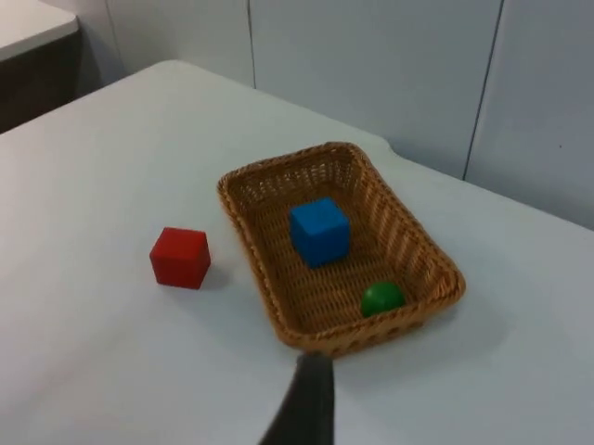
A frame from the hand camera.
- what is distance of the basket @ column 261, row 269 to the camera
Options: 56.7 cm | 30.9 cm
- 56.7 cm
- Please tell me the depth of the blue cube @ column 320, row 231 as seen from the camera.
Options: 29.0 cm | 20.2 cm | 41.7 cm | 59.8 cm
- 59.8 cm
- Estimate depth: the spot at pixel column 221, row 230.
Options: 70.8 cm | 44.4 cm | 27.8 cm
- 70.8 cm
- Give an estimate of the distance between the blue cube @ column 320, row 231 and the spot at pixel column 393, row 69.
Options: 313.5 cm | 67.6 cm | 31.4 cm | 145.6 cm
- 31.4 cm
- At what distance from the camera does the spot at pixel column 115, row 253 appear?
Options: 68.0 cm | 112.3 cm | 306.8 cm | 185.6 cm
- 68.0 cm
